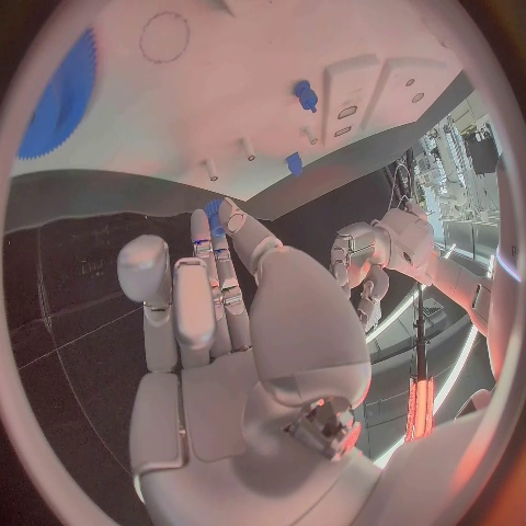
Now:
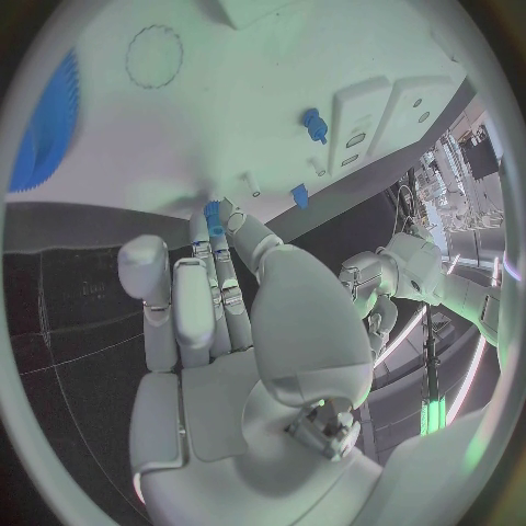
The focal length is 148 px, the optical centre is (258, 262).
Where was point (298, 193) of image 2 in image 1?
[293, 161]
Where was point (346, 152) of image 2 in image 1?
[339, 123]
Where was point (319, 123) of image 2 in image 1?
[310, 94]
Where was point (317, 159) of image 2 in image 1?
[310, 128]
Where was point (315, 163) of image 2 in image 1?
[308, 133]
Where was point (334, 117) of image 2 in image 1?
[325, 89]
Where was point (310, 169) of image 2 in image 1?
[304, 138]
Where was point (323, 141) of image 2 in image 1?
[313, 110]
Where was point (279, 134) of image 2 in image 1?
[273, 103]
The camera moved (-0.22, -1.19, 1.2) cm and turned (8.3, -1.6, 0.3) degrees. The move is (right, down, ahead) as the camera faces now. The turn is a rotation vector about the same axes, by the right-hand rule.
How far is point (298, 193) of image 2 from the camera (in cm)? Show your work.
Same point in image 1: (293, 161)
Lens distortion: too large to triangulate
Estimated depth ≈ 19.3 cm
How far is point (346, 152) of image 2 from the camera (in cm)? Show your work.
Same point in image 1: (339, 123)
Lens distortion: too large to triangulate
Estimated depth ≈ 13.5 cm
